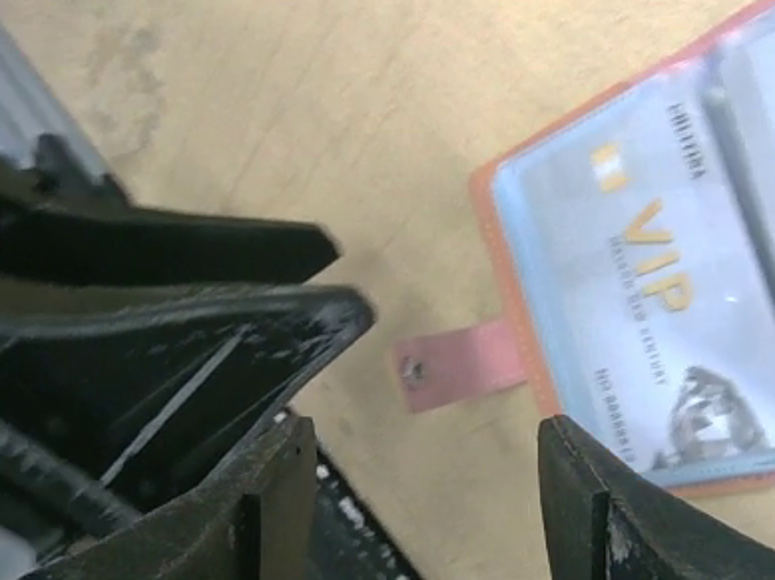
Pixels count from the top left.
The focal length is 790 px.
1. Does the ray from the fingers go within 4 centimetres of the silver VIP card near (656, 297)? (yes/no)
No
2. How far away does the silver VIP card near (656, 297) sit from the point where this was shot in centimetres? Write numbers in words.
Nineteen centimetres
